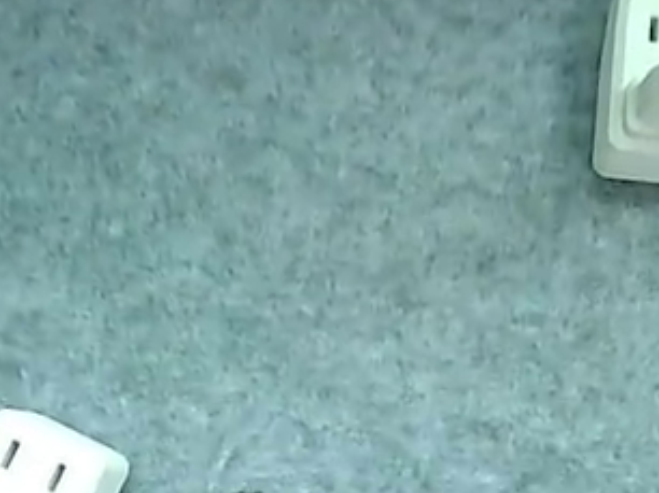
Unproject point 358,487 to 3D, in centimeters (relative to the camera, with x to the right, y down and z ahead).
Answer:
(0.7, 5.7, 22.7)

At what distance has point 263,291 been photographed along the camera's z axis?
9.68 inches

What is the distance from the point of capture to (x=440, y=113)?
26.0 centimetres

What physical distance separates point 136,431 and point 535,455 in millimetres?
97

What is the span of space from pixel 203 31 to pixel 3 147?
62 millimetres

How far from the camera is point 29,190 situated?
26.0 cm

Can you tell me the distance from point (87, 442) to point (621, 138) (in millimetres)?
142

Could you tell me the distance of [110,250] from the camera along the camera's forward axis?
25.2 cm

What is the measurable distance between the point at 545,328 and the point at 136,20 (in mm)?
139

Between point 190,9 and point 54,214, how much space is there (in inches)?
2.69

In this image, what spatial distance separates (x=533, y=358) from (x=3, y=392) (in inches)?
5.17

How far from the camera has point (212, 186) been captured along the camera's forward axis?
257mm

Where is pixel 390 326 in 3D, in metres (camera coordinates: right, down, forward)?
(0.015, 0.020, 0.240)

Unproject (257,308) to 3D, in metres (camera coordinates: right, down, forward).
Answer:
(-0.018, 0.016, 0.244)

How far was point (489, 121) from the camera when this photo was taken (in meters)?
0.259

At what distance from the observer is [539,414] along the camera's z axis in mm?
230

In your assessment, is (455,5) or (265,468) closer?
(265,468)

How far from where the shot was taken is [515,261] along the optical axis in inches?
9.62

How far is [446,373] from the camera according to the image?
0.772 ft

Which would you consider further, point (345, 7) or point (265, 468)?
point (345, 7)
